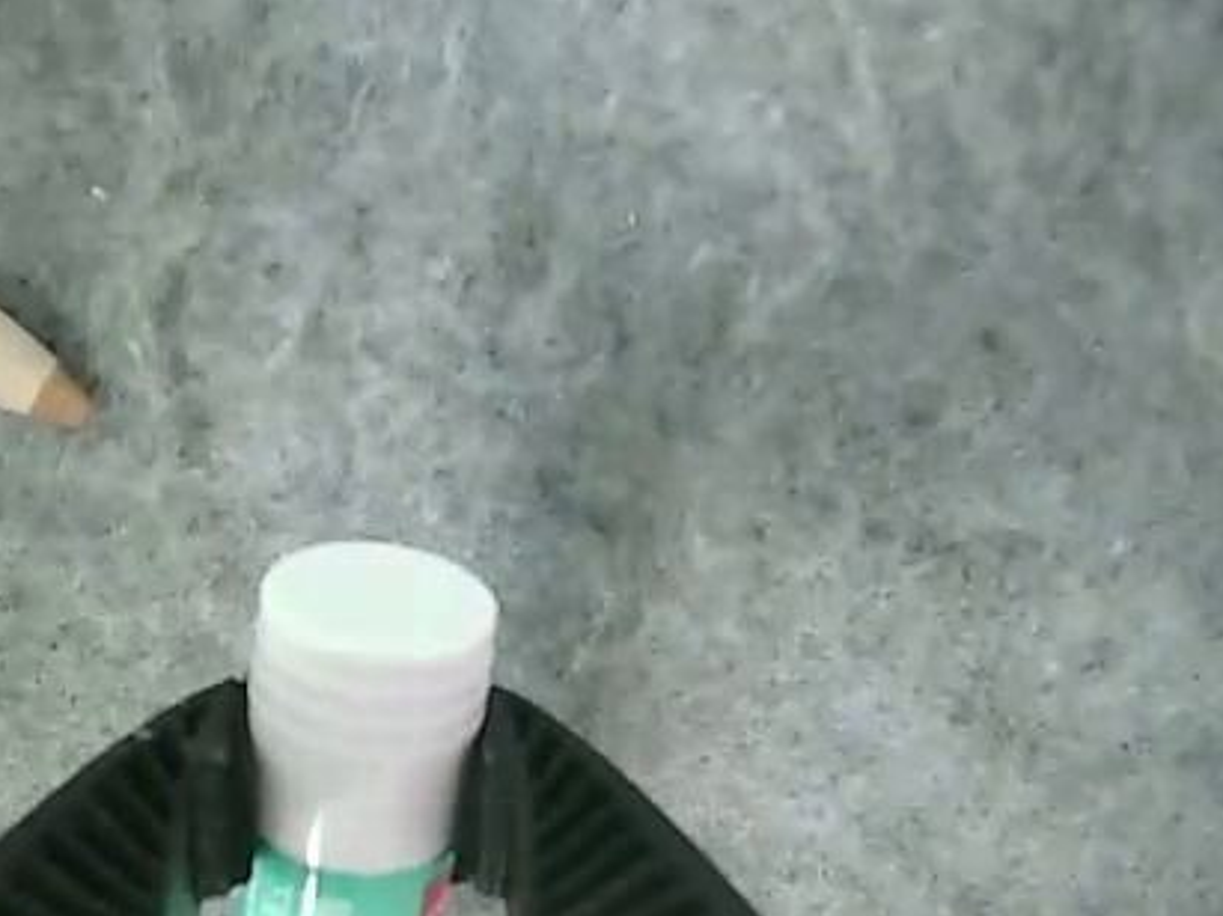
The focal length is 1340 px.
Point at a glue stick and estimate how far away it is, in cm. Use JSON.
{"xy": [370, 664], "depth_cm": 11.8}
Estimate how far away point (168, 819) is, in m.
0.113
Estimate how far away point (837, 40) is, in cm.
15.6
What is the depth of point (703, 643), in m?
0.174
